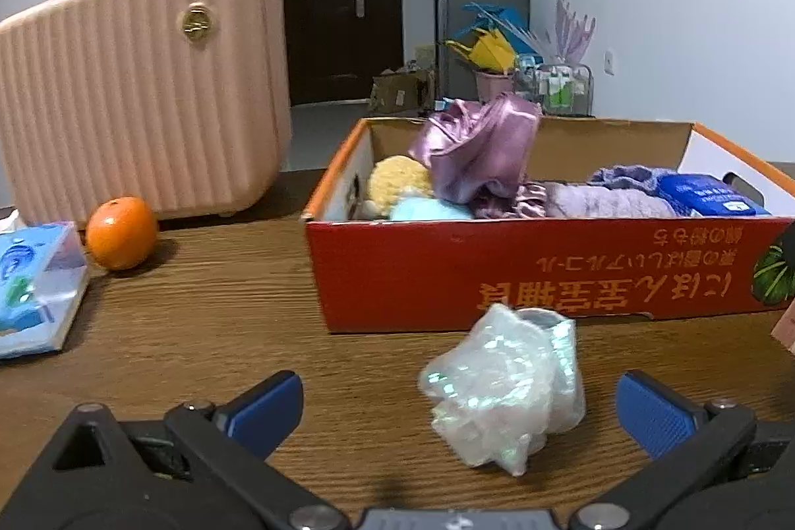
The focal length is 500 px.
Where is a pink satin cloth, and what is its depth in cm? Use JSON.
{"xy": [472, 147], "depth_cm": 26.5}
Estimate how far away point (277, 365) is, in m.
0.25
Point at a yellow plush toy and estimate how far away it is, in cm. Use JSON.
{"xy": [396, 176], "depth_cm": 35.8}
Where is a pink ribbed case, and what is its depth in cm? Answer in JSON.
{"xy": [107, 99], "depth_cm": 32.7}
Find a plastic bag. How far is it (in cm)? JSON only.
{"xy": [505, 388], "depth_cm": 16.8}
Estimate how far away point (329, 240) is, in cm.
24.0
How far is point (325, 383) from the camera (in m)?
0.24
